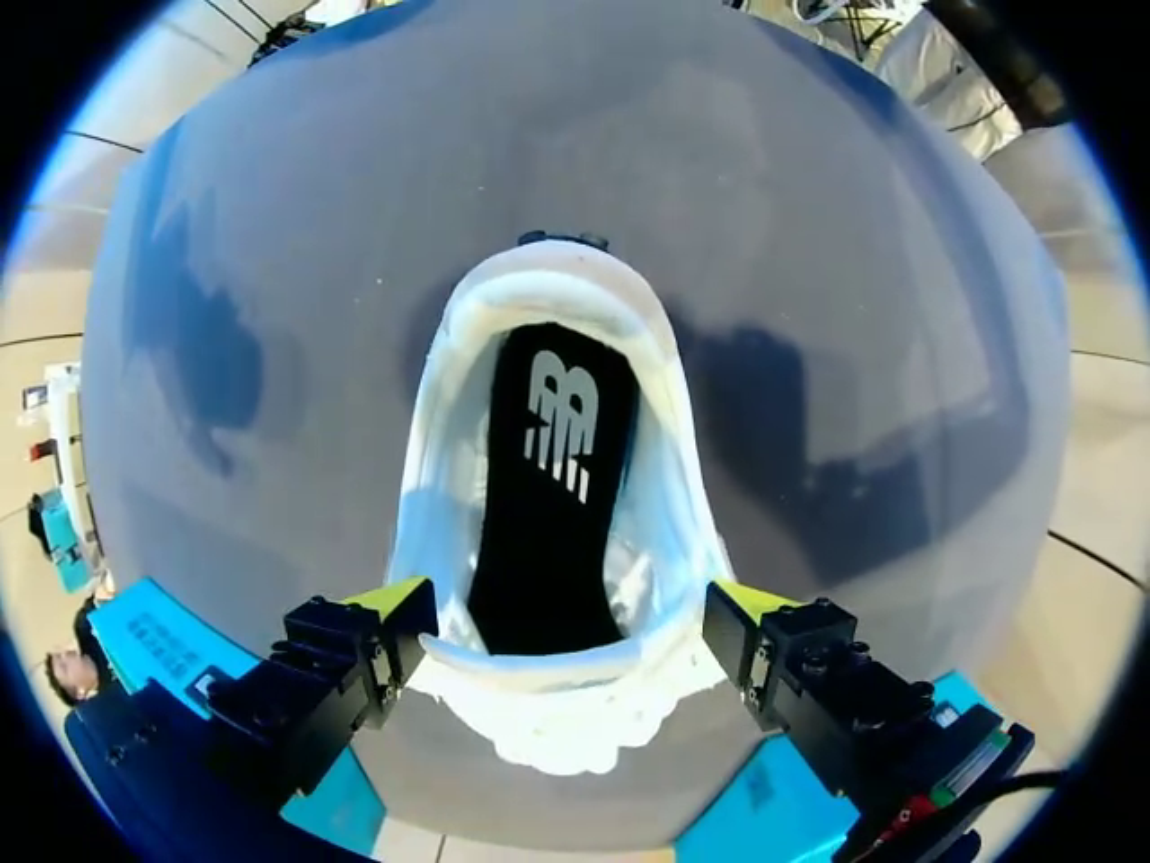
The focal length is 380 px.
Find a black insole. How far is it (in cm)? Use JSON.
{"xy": [548, 486], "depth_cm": 15.4}
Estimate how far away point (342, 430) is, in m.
0.195
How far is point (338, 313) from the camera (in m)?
0.184
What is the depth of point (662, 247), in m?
0.177
